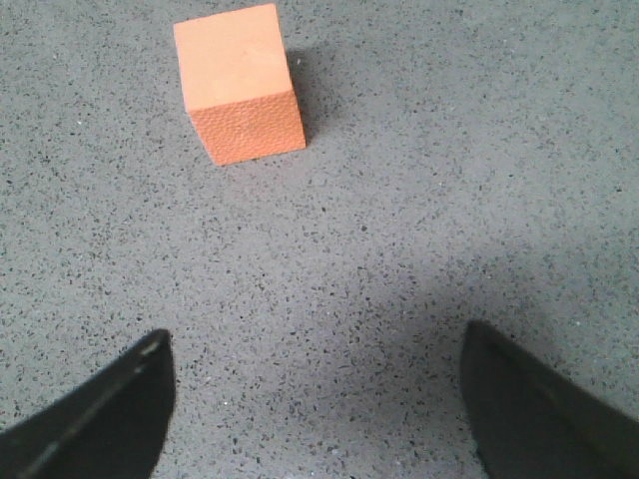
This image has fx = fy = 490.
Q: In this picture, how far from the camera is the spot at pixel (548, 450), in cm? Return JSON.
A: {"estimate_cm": 7.7}
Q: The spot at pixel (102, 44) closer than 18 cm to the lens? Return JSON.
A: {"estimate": false}
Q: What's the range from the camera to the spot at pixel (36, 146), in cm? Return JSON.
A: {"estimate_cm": 33.1}
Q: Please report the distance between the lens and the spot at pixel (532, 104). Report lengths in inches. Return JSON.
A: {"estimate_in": 12.4}
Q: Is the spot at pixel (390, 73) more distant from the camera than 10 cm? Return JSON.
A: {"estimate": true}
